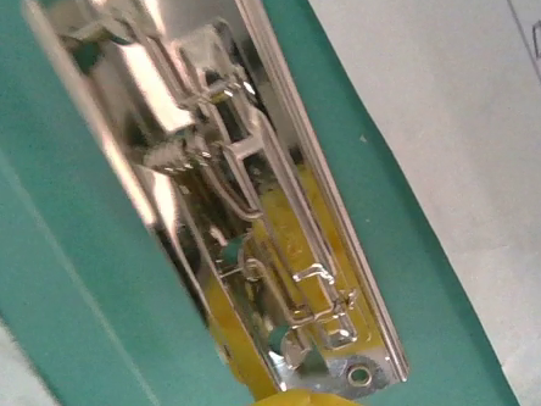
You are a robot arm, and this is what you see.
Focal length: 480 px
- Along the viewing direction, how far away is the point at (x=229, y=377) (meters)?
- 0.105 m
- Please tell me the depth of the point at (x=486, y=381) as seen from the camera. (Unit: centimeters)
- 10.5 cm
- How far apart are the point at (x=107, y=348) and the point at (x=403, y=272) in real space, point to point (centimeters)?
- 6.6 cm
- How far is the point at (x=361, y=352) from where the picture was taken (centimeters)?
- 10.2 cm
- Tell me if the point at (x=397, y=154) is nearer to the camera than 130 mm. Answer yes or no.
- yes
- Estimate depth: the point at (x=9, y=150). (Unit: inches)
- 3.7 in
